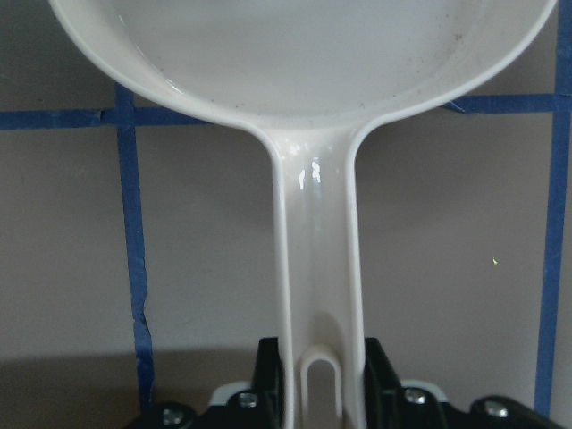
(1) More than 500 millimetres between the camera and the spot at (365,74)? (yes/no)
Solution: no
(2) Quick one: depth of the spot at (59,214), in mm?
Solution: Somewhere near 235 millimetres.
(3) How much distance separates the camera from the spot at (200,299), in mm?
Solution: Roughly 241 millimetres.
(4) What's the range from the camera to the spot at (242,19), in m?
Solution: That's 0.216 metres.
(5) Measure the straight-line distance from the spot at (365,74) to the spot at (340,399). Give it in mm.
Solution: 155 millimetres
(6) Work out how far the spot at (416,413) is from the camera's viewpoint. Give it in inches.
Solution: Estimated at 4.1 inches.
